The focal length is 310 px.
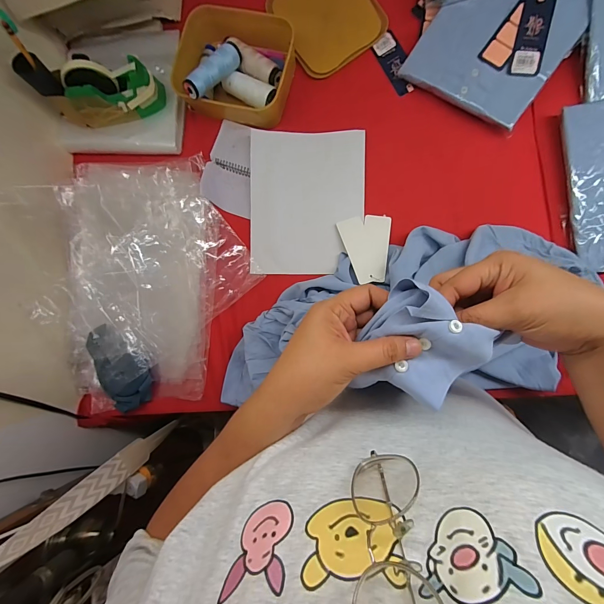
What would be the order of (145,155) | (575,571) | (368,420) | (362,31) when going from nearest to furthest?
(575,571)
(368,420)
(362,31)
(145,155)

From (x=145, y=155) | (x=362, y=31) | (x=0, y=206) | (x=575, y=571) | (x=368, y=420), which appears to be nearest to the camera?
(x=575, y=571)

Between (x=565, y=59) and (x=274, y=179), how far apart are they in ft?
1.648

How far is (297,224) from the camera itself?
571 millimetres

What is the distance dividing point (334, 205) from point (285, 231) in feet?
0.325

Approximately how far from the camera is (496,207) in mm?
540

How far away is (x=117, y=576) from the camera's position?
29.6cm

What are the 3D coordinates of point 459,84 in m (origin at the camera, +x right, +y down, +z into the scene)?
(0.256, -0.354, 0.509)

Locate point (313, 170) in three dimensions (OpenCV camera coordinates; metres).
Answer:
(0.020, -0.239, 0.571)

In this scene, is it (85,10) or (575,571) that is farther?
(85,10)

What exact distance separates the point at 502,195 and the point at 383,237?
21.1 centimetres

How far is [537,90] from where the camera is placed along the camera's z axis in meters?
0.490

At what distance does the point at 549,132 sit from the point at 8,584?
969 mm

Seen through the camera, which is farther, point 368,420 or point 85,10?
point 85,10

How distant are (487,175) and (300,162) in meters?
0.325

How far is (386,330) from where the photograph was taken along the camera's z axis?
0.255 meters

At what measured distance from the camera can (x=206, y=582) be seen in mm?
191

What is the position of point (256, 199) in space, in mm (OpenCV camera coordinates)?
(-83, -186, 572)

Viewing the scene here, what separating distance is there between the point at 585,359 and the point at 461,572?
19.6 centimetres

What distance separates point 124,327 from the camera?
57.7 cm

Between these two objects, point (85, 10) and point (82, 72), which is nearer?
point (82, 72)

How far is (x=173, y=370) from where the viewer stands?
58.9cm

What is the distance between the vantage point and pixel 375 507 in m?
0.200
